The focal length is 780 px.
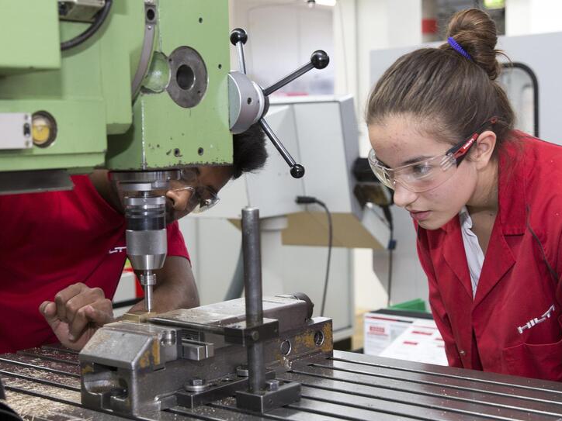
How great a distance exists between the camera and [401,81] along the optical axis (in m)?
1.37

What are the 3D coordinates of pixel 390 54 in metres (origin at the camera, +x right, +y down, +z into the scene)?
(0.38, -0.54, 2.68)

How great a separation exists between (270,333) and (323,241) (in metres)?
1.80

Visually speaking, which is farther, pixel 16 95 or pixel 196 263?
pixel 196 263

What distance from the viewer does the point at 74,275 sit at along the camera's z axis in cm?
159

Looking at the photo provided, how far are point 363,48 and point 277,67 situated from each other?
0.66 metres

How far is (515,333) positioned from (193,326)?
57 cm

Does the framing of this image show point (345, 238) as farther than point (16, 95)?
Yes

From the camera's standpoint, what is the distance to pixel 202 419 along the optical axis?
95cm

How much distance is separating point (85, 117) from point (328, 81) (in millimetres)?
4045

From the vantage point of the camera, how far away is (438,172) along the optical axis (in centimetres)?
133

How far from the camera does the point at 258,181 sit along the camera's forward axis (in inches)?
98.4

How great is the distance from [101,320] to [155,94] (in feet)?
1.66

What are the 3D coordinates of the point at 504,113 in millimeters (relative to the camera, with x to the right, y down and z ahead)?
(401, -174, 1403)

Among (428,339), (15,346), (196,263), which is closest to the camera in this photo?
(15,346)

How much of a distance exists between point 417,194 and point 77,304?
0.61 meters

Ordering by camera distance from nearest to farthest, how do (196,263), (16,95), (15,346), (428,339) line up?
(16,95) → (15,346) → (428,339) → (196,263)

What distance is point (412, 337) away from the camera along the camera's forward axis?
209 cm

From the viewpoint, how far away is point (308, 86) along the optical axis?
4.75 m

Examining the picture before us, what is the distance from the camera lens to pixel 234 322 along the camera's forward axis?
41.0 inches

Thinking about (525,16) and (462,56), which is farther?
(525,16)

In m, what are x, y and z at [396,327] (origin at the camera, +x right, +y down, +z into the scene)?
(0.33, 0.34, 2.25)

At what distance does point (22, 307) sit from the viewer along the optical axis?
152cm
